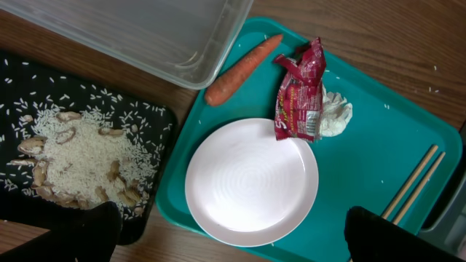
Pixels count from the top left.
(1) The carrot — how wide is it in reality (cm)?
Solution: 2.3 centimeters.
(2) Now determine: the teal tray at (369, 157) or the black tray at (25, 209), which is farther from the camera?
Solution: The teal tray.
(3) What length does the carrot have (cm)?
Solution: 12.4 centimeters.
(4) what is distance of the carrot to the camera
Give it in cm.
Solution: 29.2 centimeters.
